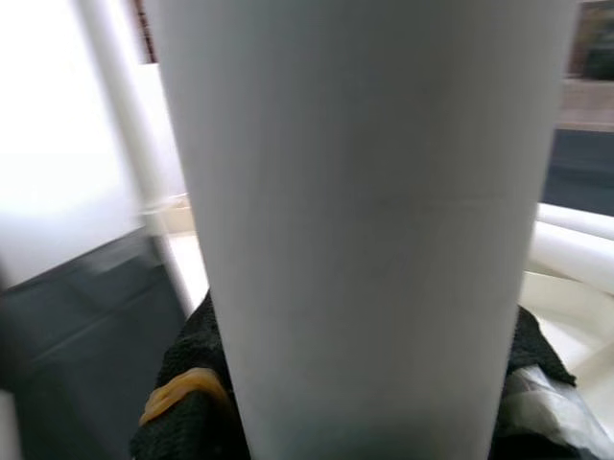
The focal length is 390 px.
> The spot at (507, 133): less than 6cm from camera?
Yes.
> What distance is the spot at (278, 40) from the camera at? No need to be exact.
4cm.
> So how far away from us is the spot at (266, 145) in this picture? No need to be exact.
4cm.
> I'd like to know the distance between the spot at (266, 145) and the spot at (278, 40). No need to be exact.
1cm.
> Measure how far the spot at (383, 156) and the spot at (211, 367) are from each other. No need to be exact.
4cm.
